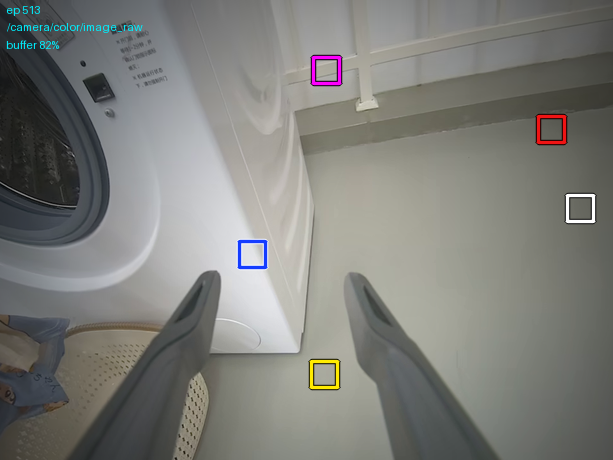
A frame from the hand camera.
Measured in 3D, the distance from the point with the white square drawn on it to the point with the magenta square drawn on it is 723 mm.
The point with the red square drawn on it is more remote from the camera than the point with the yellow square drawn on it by 388 mm.
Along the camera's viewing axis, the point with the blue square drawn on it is 359 mm out.
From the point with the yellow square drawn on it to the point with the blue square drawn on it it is 248 mm.
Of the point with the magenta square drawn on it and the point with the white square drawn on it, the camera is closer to the point with the white square drawn on it.
